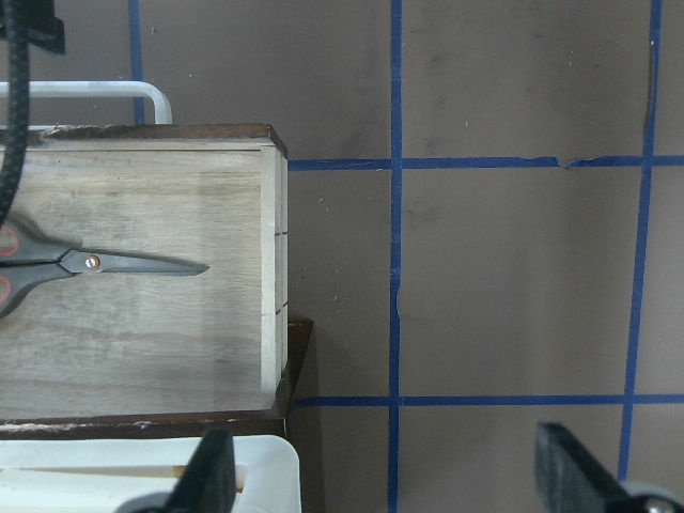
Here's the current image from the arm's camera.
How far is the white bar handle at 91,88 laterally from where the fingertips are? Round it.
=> 18 cm to the left
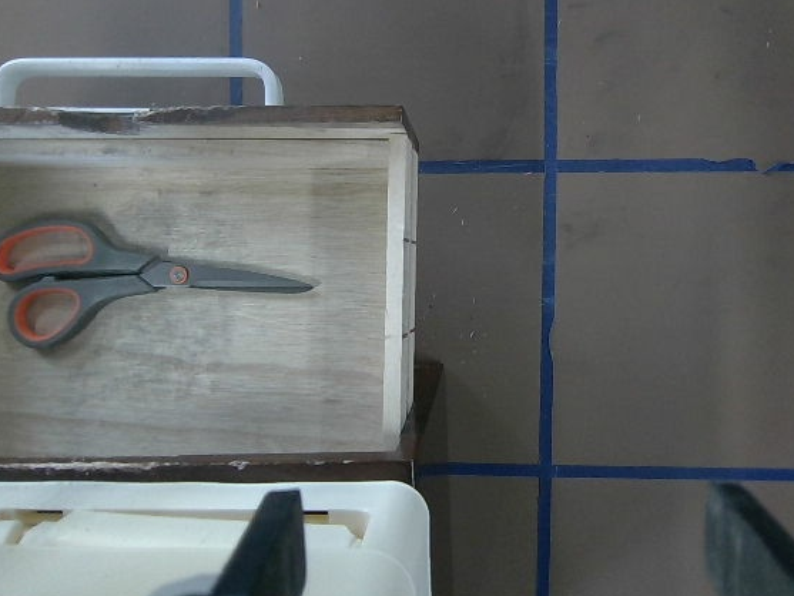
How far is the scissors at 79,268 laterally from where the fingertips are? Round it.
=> 24 cm to the left
